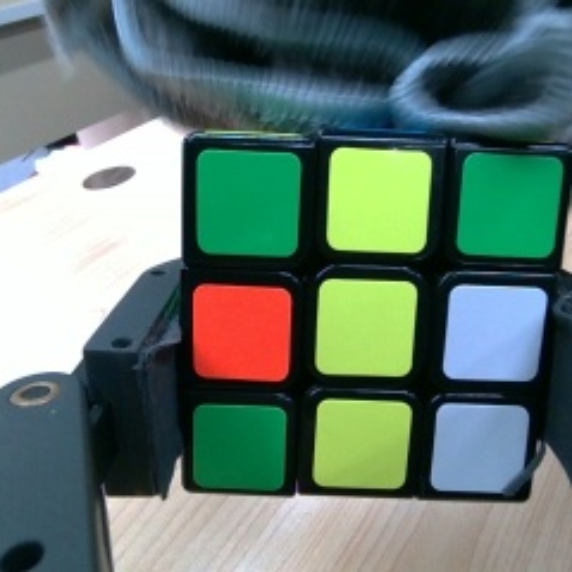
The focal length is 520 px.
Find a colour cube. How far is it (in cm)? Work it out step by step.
Position in the image: (370, 315)
Endpoints: (183, 309), (549, 318)
Apparent span = √((549 - 183)² + (318 - 309)²) = 366 px
True span ≈ 6.0 cm
Depth = focal length × true span / apparent span = 520 × 6.0 / 366 = 8.5 cm
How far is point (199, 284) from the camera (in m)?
0.084
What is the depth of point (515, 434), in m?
0.086
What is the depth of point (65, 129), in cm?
167.7
